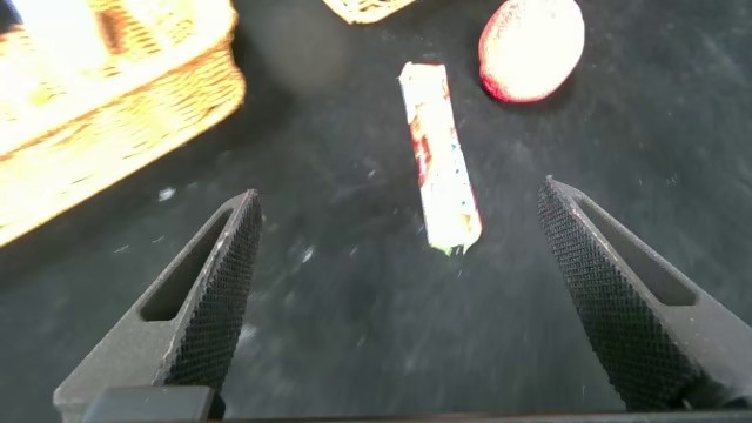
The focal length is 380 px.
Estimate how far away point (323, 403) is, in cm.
20.4
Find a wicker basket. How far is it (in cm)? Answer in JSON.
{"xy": [100, 122], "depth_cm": 18.3}
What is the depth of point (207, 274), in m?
0.08
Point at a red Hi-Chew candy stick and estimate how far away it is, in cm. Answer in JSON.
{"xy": [450, 210], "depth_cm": 23.5}
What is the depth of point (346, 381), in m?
0.21
